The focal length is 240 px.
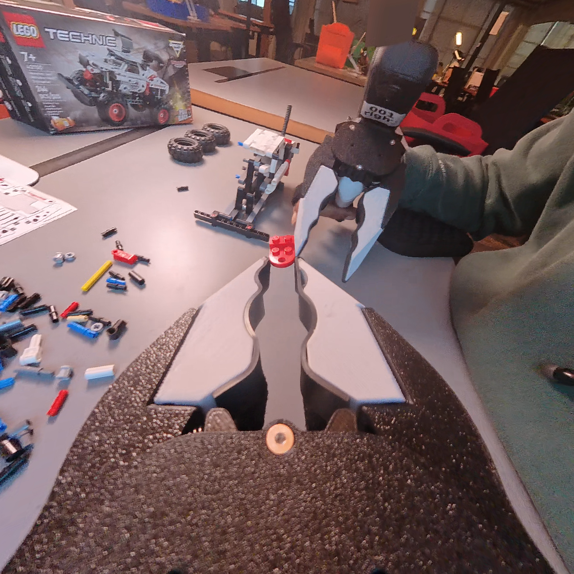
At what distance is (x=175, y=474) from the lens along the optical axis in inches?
1.83

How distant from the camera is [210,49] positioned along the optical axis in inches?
118.05

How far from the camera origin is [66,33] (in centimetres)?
33.8

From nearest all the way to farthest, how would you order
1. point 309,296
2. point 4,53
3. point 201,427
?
1. point 201,427
2. point 309,296
3. point 4,53

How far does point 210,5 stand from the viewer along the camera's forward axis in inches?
117.44

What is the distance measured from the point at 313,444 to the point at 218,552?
2.3 centimetres

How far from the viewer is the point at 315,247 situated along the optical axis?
0.331 m

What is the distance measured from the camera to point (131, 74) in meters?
0.415

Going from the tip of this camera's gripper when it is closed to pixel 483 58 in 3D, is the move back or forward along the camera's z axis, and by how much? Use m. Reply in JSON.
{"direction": "forward", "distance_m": 4.231}

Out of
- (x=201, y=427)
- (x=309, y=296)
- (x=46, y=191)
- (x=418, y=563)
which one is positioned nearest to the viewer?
(x=418, y=563)

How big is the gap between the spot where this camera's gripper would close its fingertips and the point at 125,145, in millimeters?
447

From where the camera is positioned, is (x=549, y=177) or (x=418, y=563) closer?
(x=418, y=563)

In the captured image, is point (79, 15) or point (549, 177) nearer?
point (549, 177)

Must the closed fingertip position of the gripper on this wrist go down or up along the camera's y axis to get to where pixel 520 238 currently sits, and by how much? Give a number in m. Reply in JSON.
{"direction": "up", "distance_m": 0.060}

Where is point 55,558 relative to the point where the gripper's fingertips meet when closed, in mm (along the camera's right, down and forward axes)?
(-37, 58, -114)

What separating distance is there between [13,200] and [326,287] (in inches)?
14.60

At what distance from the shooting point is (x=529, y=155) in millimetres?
317

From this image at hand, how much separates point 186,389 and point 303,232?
200 mm

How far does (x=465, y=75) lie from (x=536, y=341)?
209.06 inches

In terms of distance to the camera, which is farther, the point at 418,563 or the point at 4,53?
the point at 4,53

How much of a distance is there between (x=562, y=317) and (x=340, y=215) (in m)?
0.232

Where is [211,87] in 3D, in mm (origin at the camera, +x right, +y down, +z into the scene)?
(-208, -547, 660)

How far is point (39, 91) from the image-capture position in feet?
1.149

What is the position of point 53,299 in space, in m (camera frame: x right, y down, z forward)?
(-0.199, 0.010, 0.206)

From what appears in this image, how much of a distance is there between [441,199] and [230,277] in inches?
13.07

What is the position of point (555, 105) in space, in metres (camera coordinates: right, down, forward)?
(0.821, -0.557, 0.737)

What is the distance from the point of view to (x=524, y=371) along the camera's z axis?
0.663 ft
